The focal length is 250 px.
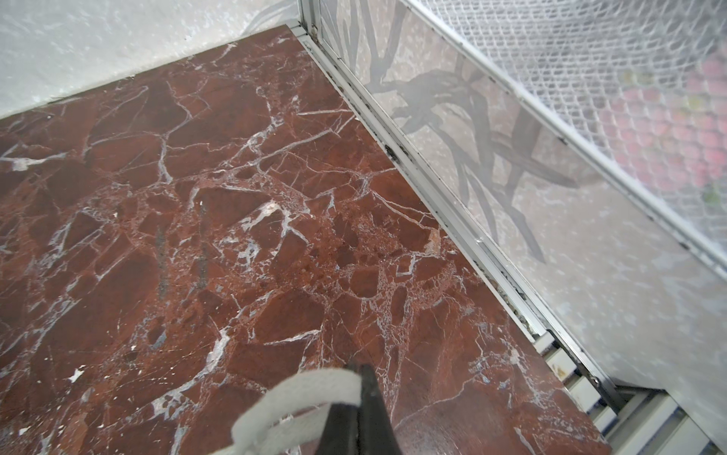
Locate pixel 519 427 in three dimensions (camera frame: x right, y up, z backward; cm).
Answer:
(15.4, -17.3, -23.8)

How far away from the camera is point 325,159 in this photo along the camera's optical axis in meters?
0.36

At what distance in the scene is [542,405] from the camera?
0.25 meters

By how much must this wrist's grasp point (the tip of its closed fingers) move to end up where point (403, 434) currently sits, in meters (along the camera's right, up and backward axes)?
(0.046, -0.126, -0.141)

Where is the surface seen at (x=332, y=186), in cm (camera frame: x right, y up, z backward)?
(-2.9, 5.3, -34.1)

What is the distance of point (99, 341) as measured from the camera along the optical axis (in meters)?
0.26

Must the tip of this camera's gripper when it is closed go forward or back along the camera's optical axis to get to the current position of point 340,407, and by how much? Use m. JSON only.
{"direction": "back", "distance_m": 0.022}

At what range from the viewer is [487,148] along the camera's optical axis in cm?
30.6

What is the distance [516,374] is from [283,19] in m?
0.66

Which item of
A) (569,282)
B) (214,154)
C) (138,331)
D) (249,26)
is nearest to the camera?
(138,331)

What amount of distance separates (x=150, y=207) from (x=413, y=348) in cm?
35.5

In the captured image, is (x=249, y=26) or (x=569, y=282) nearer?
(x=569, y=282)

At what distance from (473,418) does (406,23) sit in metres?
0.43

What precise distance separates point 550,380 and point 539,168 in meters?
0.20

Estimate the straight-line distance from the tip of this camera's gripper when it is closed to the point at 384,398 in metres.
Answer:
0.18

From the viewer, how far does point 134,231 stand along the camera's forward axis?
31.1 centimetres

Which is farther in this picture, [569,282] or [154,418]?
[569,282]

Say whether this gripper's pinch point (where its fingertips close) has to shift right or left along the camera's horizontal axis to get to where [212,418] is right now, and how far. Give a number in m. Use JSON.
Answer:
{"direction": "left", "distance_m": 0.131}

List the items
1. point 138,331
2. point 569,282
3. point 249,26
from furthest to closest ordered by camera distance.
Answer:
1. point 249,26
2. point 569,282
3. point 138,331

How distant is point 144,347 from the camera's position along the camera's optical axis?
0.26 meters

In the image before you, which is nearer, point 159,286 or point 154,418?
point 154,418

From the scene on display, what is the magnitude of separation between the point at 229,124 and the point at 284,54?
166mm

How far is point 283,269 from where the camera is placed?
0.968 ft

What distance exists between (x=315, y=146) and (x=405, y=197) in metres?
0.15

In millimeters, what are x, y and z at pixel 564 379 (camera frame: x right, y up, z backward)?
(224, -150, -272)

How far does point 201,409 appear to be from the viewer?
0.24 meters

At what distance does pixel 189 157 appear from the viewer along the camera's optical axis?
35.6cm
